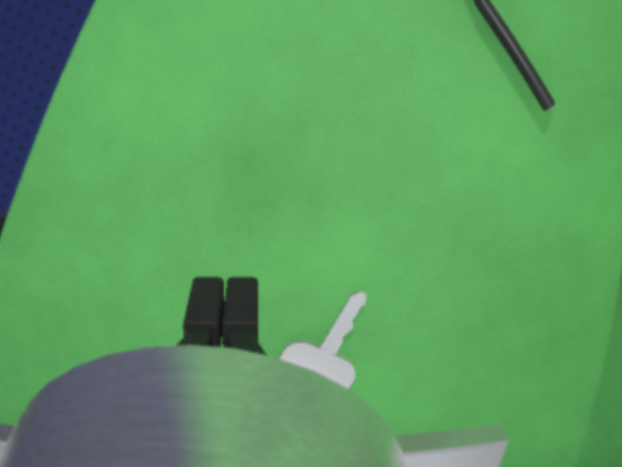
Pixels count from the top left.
The spot at pixel (83, 234) and the key @ (329, 347): distance, in cm? Answer in JSON.
Answer:
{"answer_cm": 9.5}
Depth to the key @ (329, 347), please. In cm, please. Answer in JSON.
Answer:
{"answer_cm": 18.5}
What is the direct line distance between the spot at pixel (426, 206) and the spot at pixel (503, 138), in cm? Answer in JSON.
Answer:
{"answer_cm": 3.2}
Roughly how far is the spot at pixel (55, 254) from the spot at pixel (63, 370) in the actual scene, in cm? Answer in JSON.
Answer:
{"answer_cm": 5.2}
Tell me how far it is between the spot at pixel (351, 141) and the spot at pixel (458, 163). In cm, please. Answer in JSON.
Answer:
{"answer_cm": 3.4}
So how far away from us is the spot at pixel (83, 234) in this picture, in cm? Answer in JSON.
Answer:
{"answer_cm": 17.9}
From this vantage point, how far off is the spot at pixel (426, 206), in cm? Answer in JSON.
Answer:
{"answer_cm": 17.0}
